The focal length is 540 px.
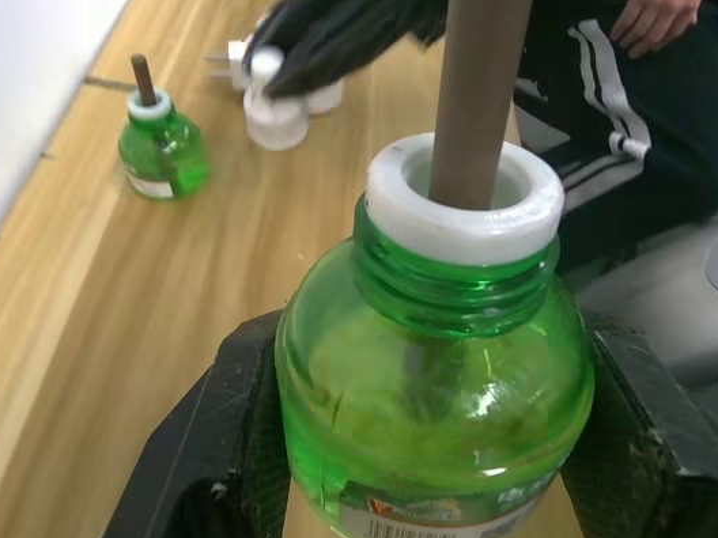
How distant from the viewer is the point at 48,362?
0.239m

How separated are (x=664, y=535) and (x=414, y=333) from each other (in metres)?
0.037

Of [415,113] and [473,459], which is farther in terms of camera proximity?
[415,113]

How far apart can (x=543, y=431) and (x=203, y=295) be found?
223mm

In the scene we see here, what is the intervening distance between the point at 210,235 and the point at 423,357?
24.3 centimetres

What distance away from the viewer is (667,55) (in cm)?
65.6

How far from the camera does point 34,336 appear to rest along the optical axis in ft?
0.809

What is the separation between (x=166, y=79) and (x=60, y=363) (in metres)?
0.211

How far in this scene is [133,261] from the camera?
27.4 cm

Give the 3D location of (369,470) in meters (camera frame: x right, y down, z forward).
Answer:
(0.001, 0.024, 0.065)

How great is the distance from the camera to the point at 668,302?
345 millimetres

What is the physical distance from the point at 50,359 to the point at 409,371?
9.03 inches

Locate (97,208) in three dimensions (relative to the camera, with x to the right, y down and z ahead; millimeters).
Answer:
(-142, -33, 294)

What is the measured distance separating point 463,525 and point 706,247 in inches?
13.55

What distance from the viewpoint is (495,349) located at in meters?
0.062

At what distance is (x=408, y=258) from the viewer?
0.058m

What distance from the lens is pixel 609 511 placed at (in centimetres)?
6.8

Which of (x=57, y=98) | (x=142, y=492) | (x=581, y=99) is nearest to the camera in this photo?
(x=142, y=492)

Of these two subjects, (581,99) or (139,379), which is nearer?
(139,379)

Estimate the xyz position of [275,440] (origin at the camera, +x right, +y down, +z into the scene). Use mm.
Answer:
(-11, 23, 73)

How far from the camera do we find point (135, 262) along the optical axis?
273 mm

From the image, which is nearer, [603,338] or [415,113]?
[603,338]

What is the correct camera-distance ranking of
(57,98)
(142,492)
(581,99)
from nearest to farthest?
(142,492), (57,98), (581,99)
